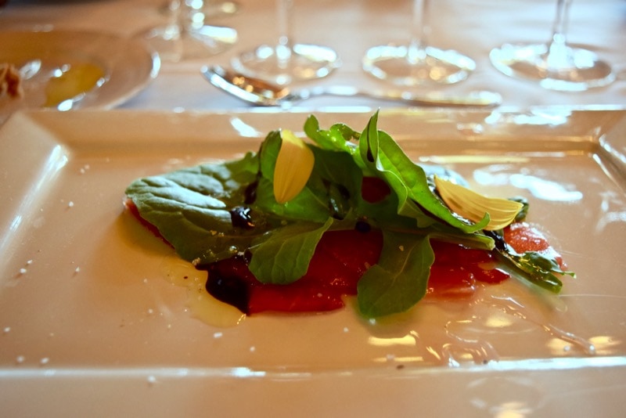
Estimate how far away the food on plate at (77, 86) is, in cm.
37.8
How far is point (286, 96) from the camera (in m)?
0.37
